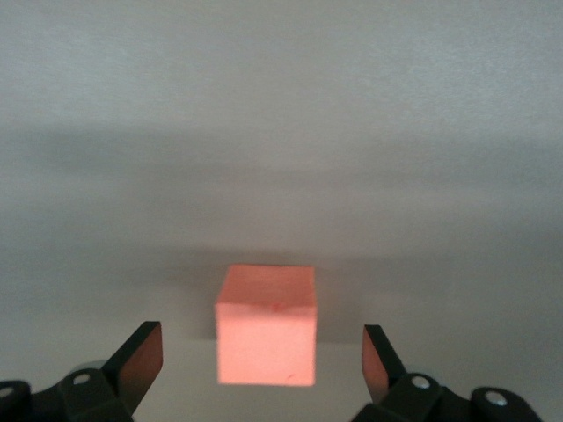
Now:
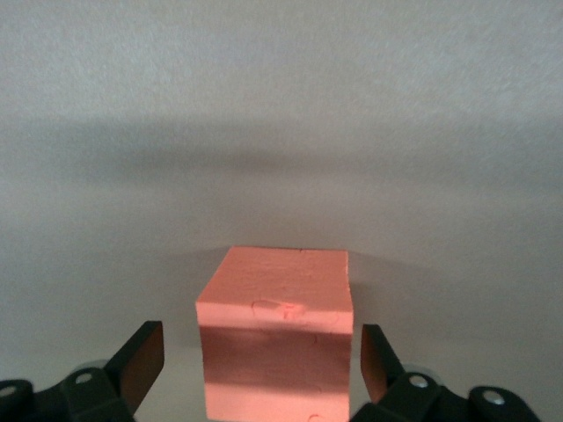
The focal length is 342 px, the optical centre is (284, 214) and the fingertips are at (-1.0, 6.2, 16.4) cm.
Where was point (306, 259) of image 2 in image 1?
[285, 273]
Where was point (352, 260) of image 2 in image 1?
[316, 273]
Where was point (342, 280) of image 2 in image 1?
[309, 286]
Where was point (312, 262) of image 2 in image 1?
[289, 275]
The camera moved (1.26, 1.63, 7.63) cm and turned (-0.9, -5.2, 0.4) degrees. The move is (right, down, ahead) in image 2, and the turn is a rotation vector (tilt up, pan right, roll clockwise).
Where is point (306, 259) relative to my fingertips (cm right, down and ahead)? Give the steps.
Same point in image 1: (285, 273)
Lens distortion: small, but the point shifts too little to triangulate reliably
Estimated depth ≈ 16.7 cm
Right of the camera = (x − centre x) × depth / focal length = (306 − 284) × 16.7 / 342 = 1.1 cm
Down from the camera = (y − centre y) × depth / focal length = (259 − 214) × 16.7 / 342 = 2.2 cm
Offset = (right, down, depth) − fingertips = (1.1, 2.2, 16.7) − (-1.0, 6.2, 16.4) = (2.1, -4.0, 0.3) cm
Is that point where the fingertips would close? no
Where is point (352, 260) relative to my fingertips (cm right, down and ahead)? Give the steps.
Same point in image 1: (316, 273)
Lens distortion: small
With the camera's turn undone = (316, 273) rotated by (0.9, 5.2, -0.4) degrees = (348, 268)
Disparity in y = 268 − 260 = 8 px, too small to triangulate
Estimated depth ≈ 17.7 cm
Right of the camera = (x − centre x) × depth / focal length = (352 − 284) × 17.7 / 342 = 3.5 cm
Down from the camera = (y − centre y) × depth / focal length = (260 − 214) × 17.7 / 342 = 2.4 cm
Offset = (right, down, depth) − fingertips = (3.5, 2.4, 17.7) − (-1.0, 6.2, 16.4) = (4.5, -3.8, 1.3) cm
Is that point where the fingertips would close? no
